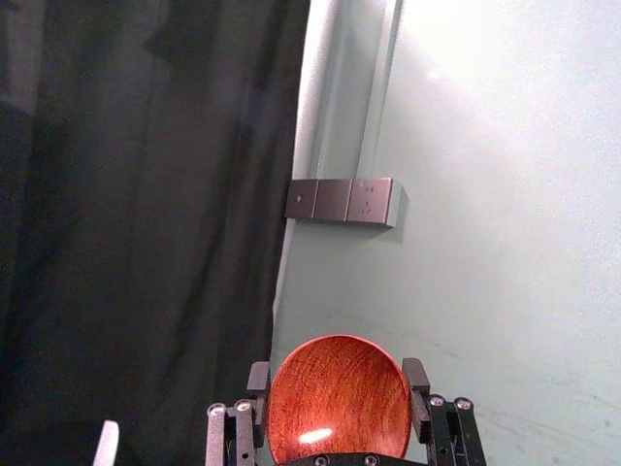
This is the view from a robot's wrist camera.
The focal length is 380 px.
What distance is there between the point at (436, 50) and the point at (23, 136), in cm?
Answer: About 73 centimeters.
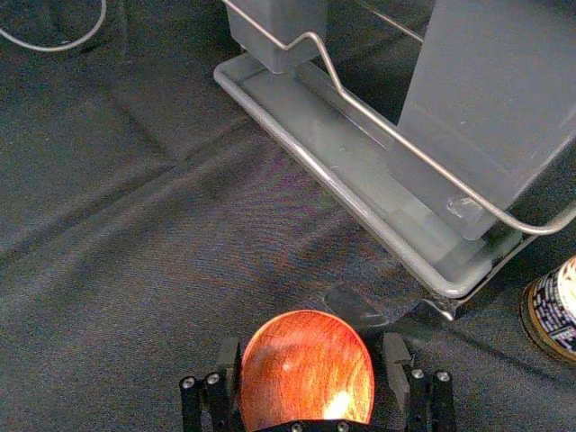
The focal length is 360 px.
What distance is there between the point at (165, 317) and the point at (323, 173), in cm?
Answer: About 13 centimeters.
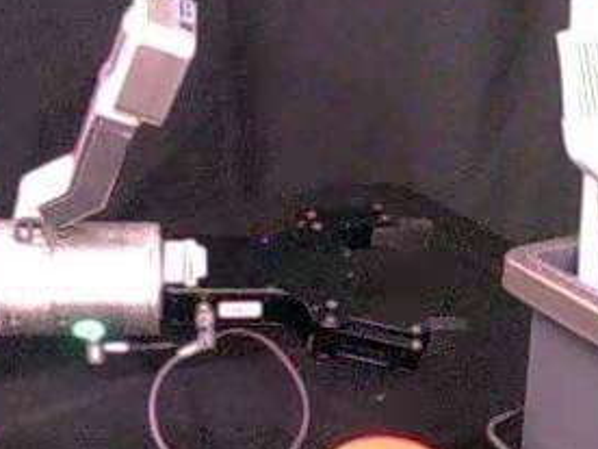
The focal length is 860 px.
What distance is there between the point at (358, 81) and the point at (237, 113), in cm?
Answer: About 13 centimeters.
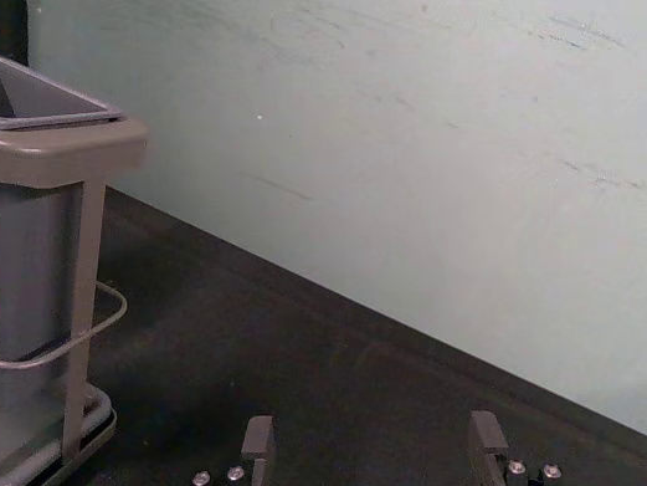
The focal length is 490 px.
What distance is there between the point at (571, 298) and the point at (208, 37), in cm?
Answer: About 64 centimeters.
